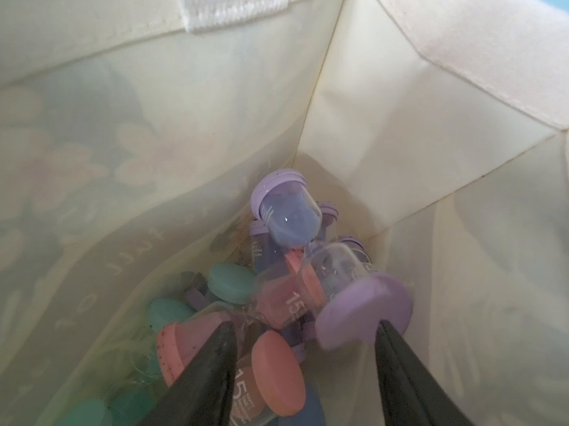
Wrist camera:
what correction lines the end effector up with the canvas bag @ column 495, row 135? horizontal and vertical Just 2.7 inches right and 2.3 inches up.
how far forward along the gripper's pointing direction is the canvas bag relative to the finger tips About 1.4 inches along the axis.
